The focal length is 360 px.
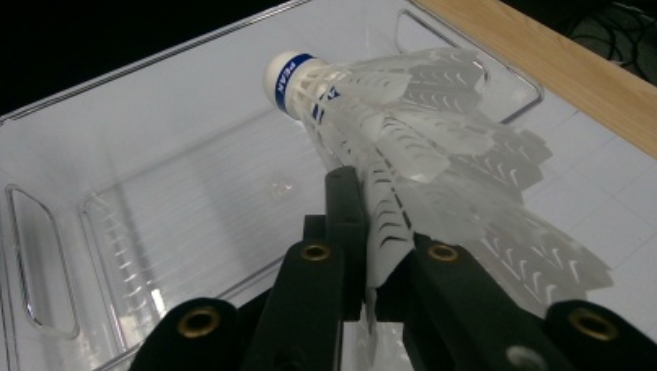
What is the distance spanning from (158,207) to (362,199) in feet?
0.653

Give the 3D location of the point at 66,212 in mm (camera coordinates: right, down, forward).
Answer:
(-185, 19, 249)

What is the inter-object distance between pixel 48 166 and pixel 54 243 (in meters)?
0.072

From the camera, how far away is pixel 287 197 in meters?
0.243

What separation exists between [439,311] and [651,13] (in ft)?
6.253

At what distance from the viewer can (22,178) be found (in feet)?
0.880

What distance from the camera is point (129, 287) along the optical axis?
21.5cm

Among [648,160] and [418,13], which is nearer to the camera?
[648,160]

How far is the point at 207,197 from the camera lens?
24.7cm

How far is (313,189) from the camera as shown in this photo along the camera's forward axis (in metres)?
0.246

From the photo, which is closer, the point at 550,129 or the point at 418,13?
the point at 550,129

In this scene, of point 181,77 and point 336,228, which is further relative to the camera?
point 181,77

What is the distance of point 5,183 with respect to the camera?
0.266 metres

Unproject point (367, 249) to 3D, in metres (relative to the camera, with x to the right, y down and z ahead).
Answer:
(0.009, 0.015, 0.082)

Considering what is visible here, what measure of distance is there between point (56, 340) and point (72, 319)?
0.041 feet

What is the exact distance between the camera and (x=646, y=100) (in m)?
0.295

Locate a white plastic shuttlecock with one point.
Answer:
[410, 132]

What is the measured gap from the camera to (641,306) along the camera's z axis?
0.191m
